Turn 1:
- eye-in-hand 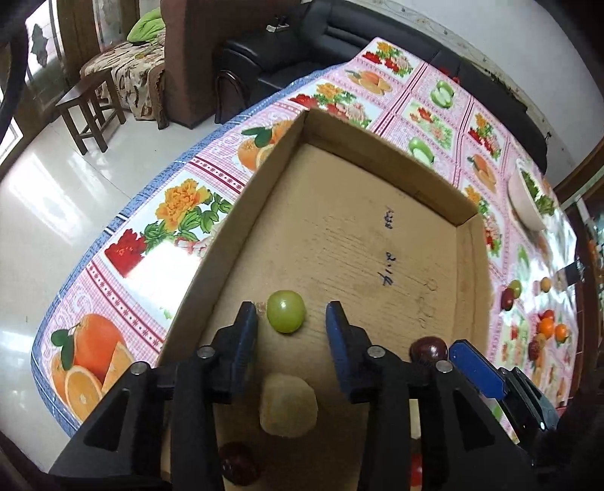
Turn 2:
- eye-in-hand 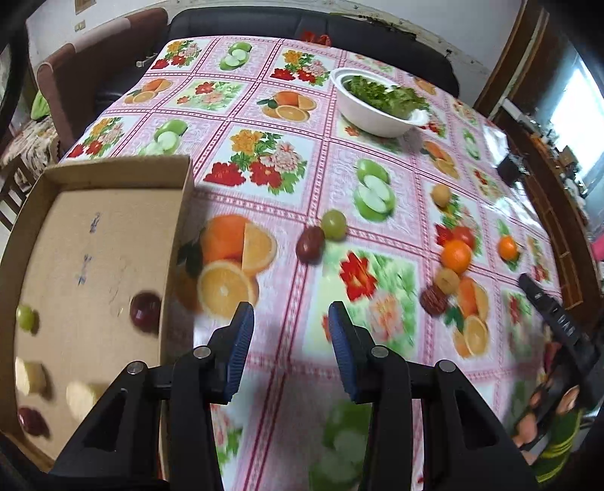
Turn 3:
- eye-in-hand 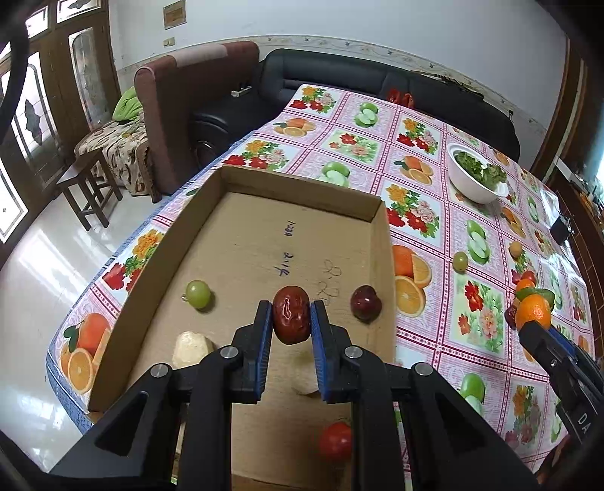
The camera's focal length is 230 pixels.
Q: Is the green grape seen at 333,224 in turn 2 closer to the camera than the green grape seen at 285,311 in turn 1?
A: No
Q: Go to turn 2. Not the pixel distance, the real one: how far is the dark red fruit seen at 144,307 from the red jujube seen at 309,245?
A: 125 mm
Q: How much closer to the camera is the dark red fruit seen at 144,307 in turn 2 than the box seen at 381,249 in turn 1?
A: 51 mm
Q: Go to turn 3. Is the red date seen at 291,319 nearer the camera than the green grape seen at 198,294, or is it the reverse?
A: The red date
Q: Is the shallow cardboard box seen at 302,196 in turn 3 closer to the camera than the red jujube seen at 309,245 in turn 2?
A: No
